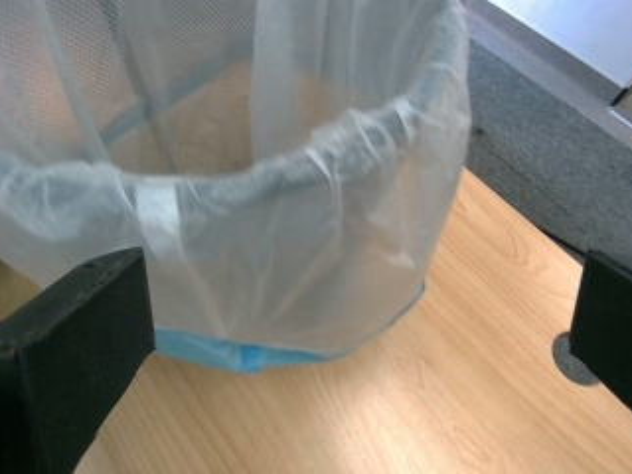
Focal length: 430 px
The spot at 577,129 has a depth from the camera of 55 in.
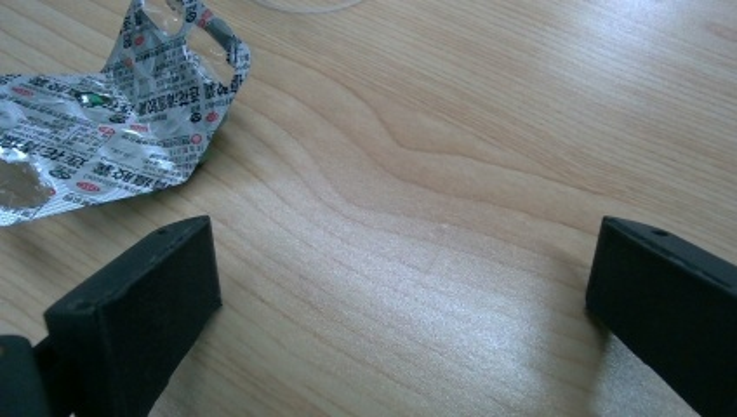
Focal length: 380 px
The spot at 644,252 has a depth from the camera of 3 in.
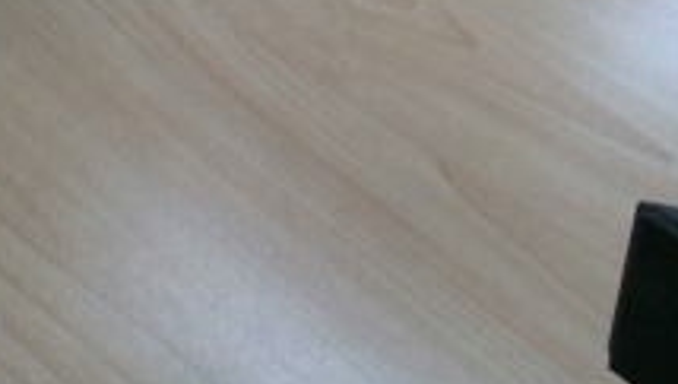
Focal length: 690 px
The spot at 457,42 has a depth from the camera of 10 in.
